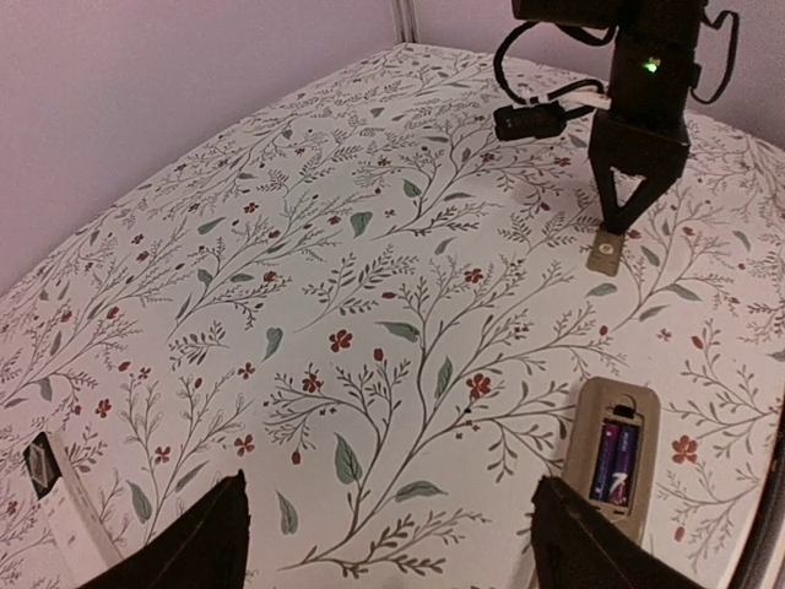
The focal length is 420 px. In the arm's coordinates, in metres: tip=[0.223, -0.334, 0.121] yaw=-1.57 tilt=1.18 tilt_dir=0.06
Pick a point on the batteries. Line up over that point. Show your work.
Batteries: at (616, 458)
Where the gripper would land: (422, 551)
Gap right in the image ≈ 0.100 m
Gap up in the image ≈ 0.032 m
Image right, in the arm's axes = (cos(yaw), sin(yaw)) = (cos(-1.57), sin(-1.57)) = (0.001, -1.000)
Image up, in the arm's axes = (-sin(yaw), cos(yaw)) = (1.000, 0.001)
Move = gap right × image right + gap up × image up = 0.100 × (0.001, -1.000) + 0.032 × (1.000, 0.001) = (0.032, -0.100) m
Target = tip + move = (0.223, -0.334) + (0.032, -0.100) = (0.255, -0.434) m
Length of the move = √(0.032² + (-0.100)²) = 0.105 m
Lined up before moving (within 0.02 m)? 0.105 ≥ 0.02, so no
